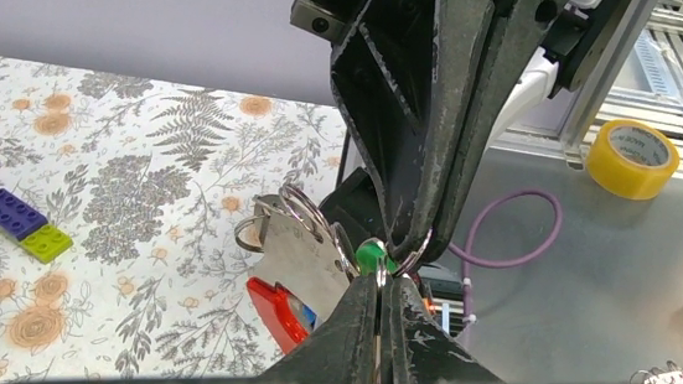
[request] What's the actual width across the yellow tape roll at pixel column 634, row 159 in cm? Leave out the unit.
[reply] 10
